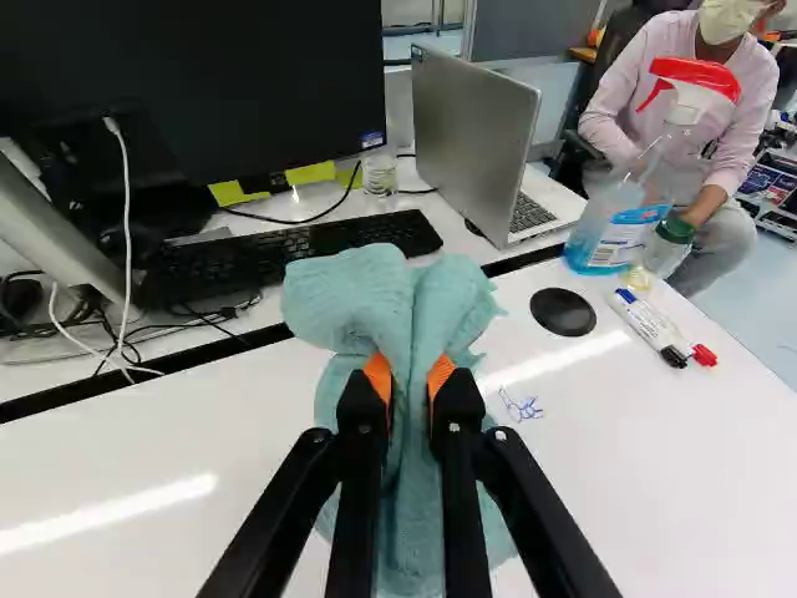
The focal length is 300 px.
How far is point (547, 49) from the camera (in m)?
1.783
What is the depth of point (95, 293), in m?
0.353
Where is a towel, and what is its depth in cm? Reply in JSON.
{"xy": [417, 300], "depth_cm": 14.9}
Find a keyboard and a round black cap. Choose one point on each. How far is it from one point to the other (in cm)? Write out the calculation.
Keyboard: pixel (268, 256), depth: about 45.1 cm
Round black cap: pixel (563, 313), depth: about 42.2 cm
Offset across the image: about 44.1 cm
Depth offset = 45.1 - 42.2 = 2.9 cm
Total distance = sqrt(offset across the image^2 + depth offset^2) = sqrt(44.1^2 + 2.9^2) = 44.2 cm
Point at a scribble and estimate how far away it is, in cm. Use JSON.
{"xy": [523, 409], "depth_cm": 33.7}
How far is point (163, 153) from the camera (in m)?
0.340
